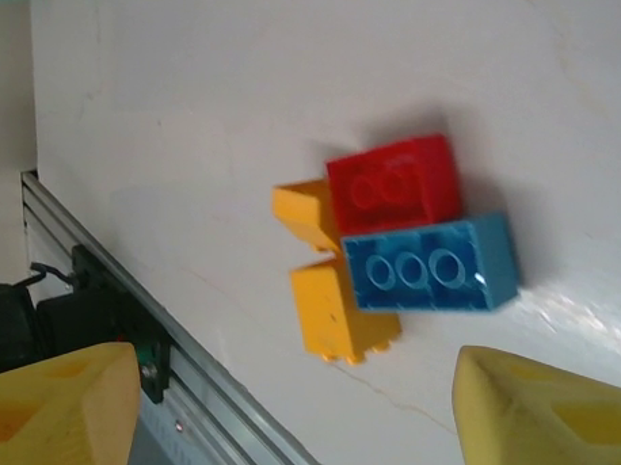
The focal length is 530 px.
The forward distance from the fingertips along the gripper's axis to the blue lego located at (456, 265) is 3.4 inches.
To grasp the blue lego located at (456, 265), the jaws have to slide right.
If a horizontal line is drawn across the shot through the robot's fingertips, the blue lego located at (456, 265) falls above it.
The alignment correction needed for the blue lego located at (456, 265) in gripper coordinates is 2.2 inches right and 1.5 inches down.
